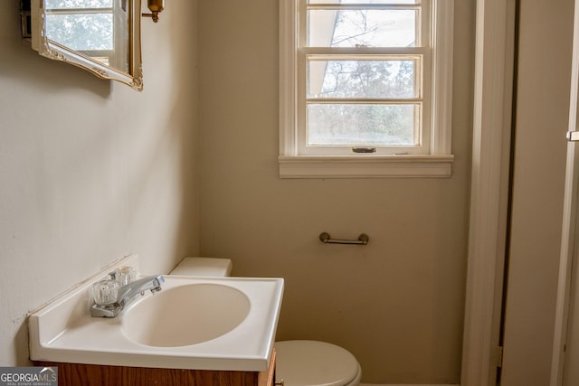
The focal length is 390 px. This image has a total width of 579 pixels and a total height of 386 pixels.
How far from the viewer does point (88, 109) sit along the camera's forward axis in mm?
903

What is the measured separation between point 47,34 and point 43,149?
0.70ft

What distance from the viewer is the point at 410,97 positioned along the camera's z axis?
185 centimetres

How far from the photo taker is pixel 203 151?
1820mm

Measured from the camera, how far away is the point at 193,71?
172 centimetres

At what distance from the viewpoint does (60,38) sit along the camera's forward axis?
766mm

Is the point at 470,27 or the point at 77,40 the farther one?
the point at 470,27

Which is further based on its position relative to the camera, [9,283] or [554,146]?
[554,146]

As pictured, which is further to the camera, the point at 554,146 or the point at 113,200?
the point at 554,146

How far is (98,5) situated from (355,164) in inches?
46.6

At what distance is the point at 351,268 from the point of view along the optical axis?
1.85m

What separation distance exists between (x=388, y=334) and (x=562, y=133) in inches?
45.4

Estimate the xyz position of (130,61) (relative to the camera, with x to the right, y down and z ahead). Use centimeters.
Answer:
(-43, -36, 106)

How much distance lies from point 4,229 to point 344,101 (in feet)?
4.84

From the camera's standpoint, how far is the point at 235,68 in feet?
5.87

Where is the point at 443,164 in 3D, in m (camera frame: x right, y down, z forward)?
(0.70, -0.13, 1.77)

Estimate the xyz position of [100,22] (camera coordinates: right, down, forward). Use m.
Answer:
(-0.45, -0.41, 0.93)

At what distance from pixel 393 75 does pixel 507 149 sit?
60cm

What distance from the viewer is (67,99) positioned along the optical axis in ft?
2.71

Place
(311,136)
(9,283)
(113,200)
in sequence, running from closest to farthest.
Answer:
(9,283)
(113,200)
(311,136)

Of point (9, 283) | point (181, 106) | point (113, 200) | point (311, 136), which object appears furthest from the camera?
point (311, 136)

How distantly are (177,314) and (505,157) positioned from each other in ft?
4.73

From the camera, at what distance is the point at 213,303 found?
1082 mm
